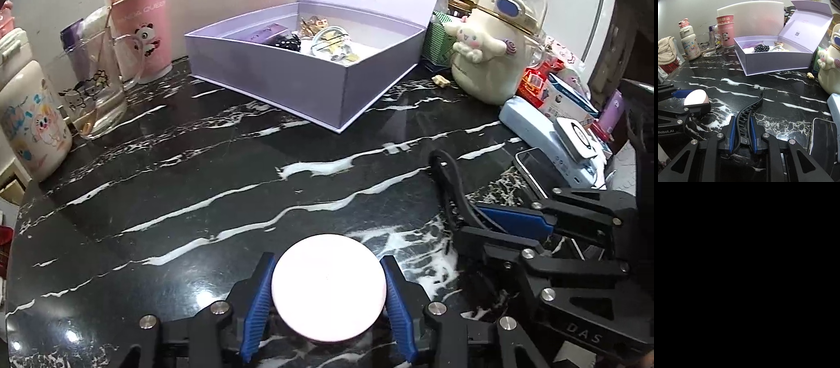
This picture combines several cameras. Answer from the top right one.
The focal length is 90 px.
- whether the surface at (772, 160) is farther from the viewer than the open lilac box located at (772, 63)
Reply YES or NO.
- NO
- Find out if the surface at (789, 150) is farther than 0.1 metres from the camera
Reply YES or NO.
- NO
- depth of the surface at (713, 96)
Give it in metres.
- Somewhere near 0.169 metres.
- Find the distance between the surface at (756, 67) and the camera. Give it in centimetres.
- Looks like 20.0 centimetres.
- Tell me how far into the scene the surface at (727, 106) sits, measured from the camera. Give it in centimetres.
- Depth: 15.0 centimetres.
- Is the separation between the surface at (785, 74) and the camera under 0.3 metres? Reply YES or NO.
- YES
